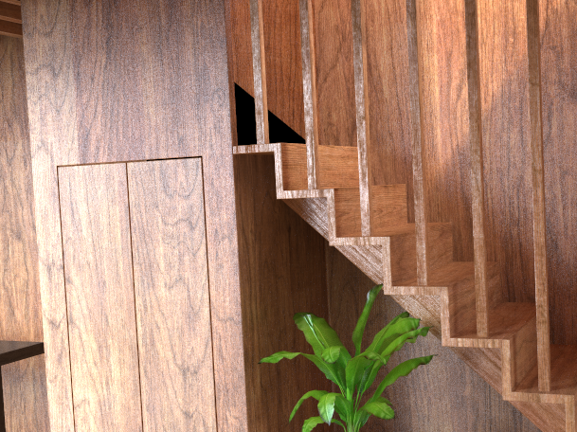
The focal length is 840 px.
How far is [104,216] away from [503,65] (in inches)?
70.2

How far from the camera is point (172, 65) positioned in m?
3.29

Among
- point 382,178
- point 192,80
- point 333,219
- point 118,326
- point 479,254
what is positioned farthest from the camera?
point 382,178

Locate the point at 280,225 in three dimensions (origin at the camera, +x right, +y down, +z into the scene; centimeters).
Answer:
(-3, 4, 354)

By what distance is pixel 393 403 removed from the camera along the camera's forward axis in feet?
12.6

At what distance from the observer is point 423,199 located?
9.54 ft

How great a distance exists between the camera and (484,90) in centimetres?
358

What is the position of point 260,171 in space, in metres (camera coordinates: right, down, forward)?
(-0.11, -0.18, 3.38)

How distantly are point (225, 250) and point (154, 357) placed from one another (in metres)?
0.56

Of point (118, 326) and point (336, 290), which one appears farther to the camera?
point (336, 290)

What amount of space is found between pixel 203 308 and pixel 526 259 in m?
1.38

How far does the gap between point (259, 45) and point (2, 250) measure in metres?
2.41

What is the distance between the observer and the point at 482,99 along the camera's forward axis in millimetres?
3590

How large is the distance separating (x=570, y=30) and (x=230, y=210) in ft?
5.17

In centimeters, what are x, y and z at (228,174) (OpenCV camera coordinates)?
(-23, -16, 320)

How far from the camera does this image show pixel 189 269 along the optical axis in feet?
10.8

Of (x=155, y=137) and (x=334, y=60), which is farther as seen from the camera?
(x=334, y=60)

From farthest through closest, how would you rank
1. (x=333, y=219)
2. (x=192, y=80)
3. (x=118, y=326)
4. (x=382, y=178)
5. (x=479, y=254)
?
1. (x=382, y=178)
2. (x=118, y=326)
3. (x=192, y=80)
4. (x=333, y=219)
5. (x=479, y=254)

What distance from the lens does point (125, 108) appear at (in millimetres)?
3394

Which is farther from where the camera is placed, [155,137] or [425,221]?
[155,137]

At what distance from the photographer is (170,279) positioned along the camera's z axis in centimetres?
335

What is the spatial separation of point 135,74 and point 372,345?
1.42 metres

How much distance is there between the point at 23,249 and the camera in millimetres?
4766
